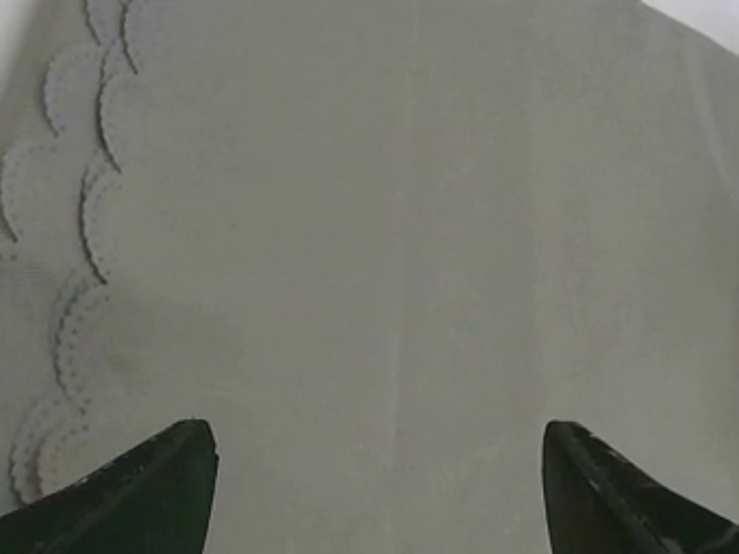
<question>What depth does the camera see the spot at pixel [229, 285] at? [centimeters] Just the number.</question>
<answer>24.7</answer>
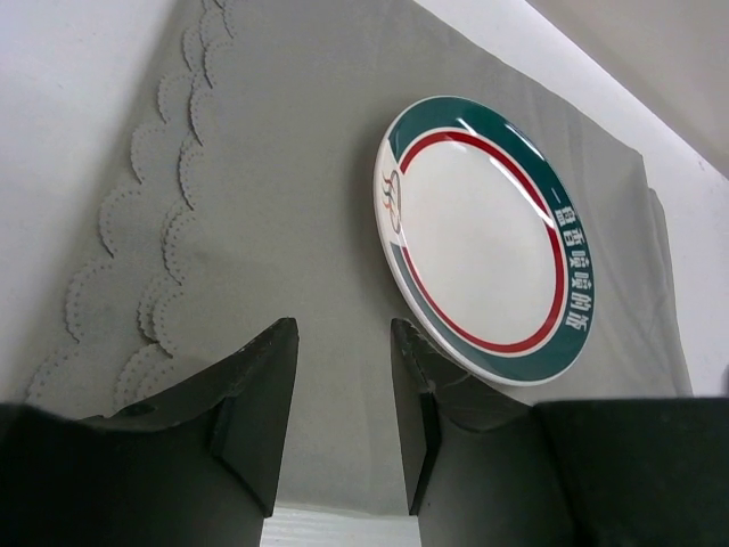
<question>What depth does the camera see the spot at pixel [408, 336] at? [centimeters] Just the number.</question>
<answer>12.4</answer>
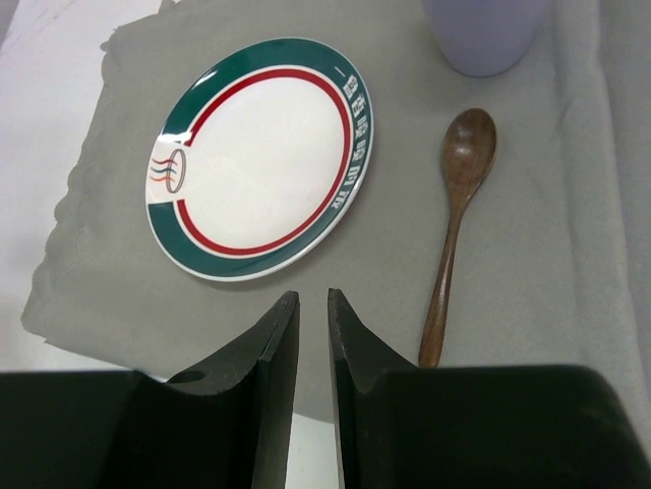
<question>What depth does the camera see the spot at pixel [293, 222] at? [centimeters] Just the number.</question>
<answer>28.5</answer>
